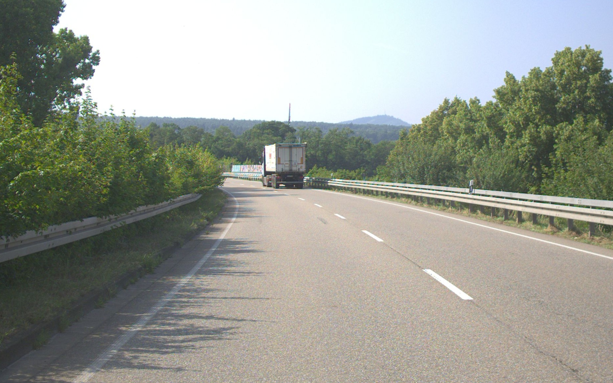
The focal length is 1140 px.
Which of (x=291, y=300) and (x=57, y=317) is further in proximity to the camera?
(x=291, y=300)

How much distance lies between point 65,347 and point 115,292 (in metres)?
3.53

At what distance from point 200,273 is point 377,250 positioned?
17.7 feet

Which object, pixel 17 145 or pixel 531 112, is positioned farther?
pixel 531 112

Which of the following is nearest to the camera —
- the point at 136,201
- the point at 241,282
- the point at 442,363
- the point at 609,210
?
the point at 442,363

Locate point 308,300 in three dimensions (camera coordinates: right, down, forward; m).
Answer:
(0.02, 1.30, 13.65)

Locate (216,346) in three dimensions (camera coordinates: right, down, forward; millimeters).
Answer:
(-792, 1360, 10039)

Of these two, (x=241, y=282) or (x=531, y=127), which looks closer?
(x=241, y=282)

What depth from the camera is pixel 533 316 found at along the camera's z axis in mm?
11877

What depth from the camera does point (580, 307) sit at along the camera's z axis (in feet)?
41.6

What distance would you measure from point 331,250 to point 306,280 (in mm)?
6065

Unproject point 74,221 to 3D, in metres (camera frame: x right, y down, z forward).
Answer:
(-3.14, 0.40, 15.39)

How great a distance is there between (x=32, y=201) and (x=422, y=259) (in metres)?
9.40

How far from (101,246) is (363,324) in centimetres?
765

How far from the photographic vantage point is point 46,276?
13908 mm

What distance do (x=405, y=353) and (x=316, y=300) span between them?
13.6 ft

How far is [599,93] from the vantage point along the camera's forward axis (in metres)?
61.0

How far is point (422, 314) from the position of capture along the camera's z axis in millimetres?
12149

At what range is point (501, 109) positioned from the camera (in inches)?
2944

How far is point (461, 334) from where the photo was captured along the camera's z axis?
10629 mm

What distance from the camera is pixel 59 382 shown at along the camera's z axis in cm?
831

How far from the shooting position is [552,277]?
1620cm

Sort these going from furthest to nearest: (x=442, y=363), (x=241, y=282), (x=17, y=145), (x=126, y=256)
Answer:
(x=126, y=256), (x=241, y=282), (x=17, y=145), (x=442, y=363)
